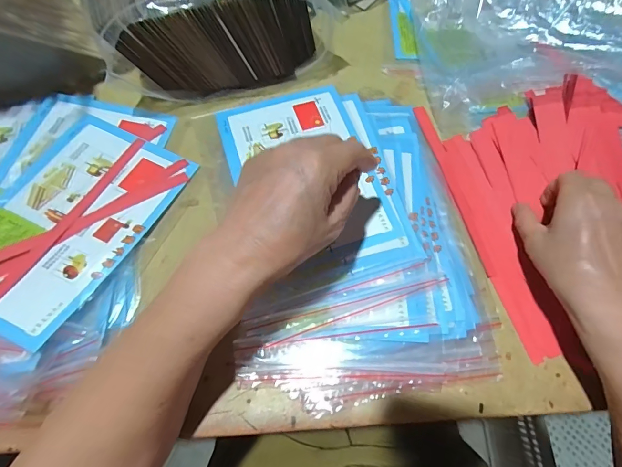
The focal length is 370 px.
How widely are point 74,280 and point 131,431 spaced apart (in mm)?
167

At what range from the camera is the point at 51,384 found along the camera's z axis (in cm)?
31.6

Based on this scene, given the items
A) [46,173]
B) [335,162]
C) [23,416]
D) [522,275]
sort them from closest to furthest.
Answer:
[335,162] < [23,416] < [522,275] < [46,173]

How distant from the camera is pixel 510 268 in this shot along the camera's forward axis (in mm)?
342

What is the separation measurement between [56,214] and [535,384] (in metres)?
0.470

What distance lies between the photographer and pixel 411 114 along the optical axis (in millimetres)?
418

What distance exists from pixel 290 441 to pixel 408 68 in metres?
0.490

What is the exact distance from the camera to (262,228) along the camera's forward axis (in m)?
0.239

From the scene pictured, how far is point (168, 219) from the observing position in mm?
384

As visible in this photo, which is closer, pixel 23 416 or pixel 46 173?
pixel 23 416

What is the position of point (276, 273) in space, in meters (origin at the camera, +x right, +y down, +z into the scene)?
(-0.021, 0.026, 0.243)

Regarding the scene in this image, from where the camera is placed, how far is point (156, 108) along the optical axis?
1.461 ft

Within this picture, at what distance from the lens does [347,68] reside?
0.453 metres

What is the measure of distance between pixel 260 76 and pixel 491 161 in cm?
27.8

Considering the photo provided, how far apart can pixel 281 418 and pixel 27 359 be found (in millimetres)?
210

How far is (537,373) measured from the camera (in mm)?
301

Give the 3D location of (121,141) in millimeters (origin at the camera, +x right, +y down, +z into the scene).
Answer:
(-201, -99, 418)

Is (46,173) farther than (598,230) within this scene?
Yes

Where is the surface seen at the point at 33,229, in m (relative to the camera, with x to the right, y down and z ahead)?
(-0.264, -0.003, 0.382)

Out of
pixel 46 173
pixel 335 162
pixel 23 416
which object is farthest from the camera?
pixel 46 173

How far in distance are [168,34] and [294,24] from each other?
0.436 feet

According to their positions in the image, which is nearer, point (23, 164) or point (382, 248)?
point (382, 248)

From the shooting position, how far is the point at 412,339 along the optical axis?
30.6cm
